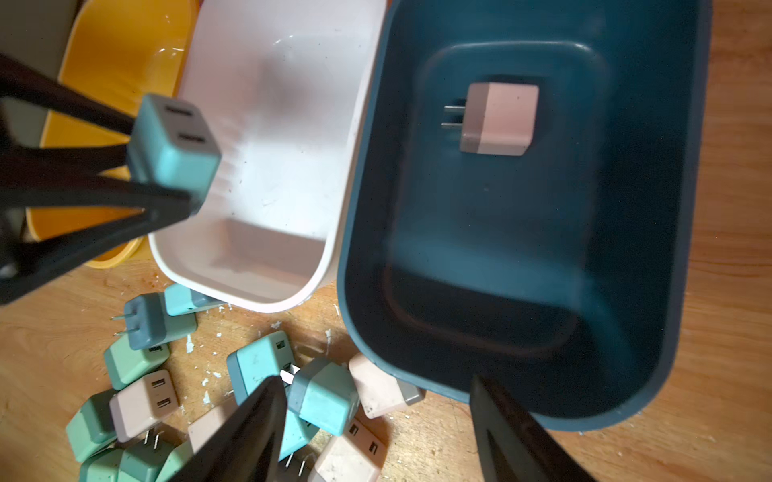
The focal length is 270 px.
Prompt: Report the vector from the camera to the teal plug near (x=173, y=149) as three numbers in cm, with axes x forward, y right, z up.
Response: (12.2, -9.2, 3.6)

